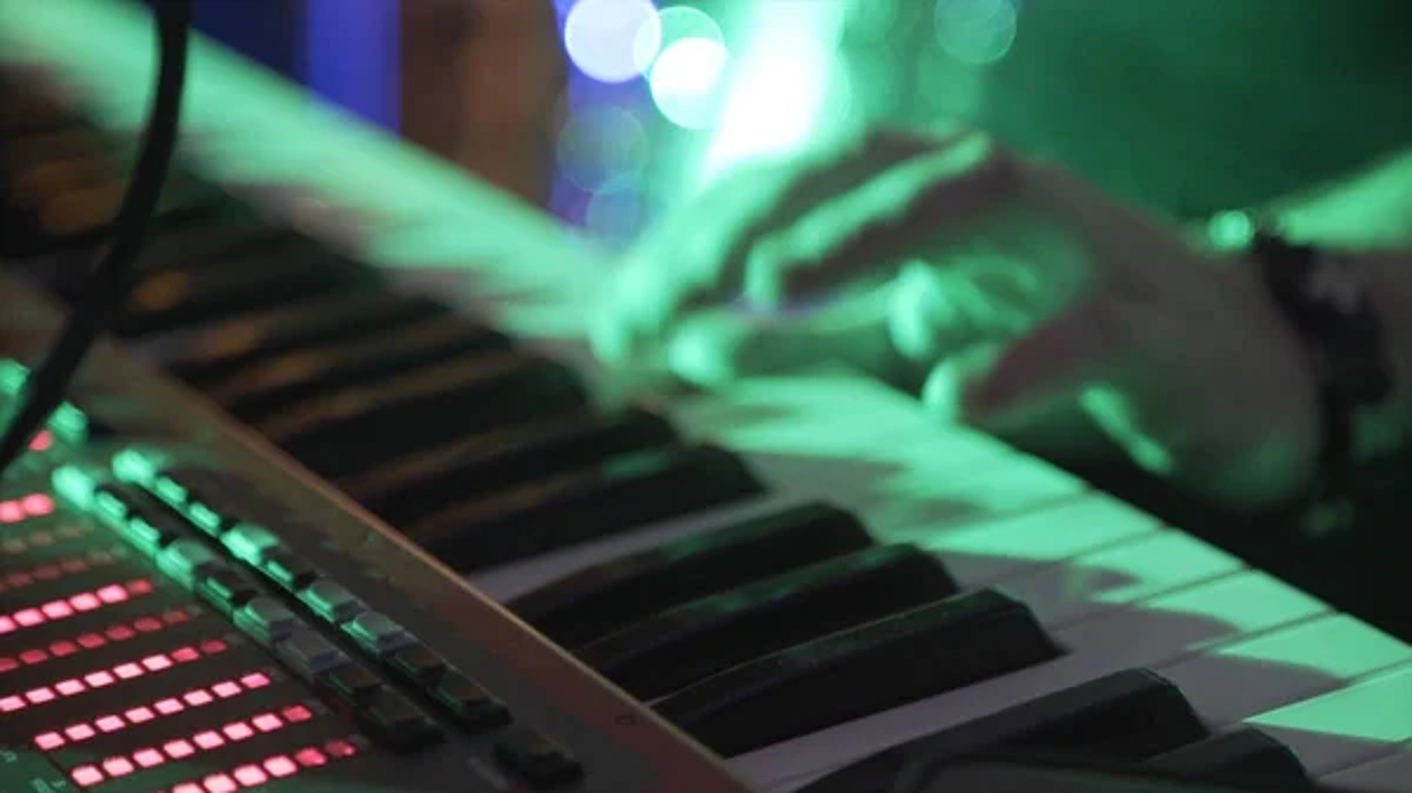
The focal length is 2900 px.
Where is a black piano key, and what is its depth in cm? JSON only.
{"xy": [860, 671], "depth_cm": 57.0}
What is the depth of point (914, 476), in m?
0.670
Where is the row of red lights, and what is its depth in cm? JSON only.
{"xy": [151, 711], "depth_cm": 53.7}
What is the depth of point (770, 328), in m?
0.737
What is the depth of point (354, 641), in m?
0.556
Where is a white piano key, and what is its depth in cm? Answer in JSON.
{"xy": [1116, 575], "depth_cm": 61.7}
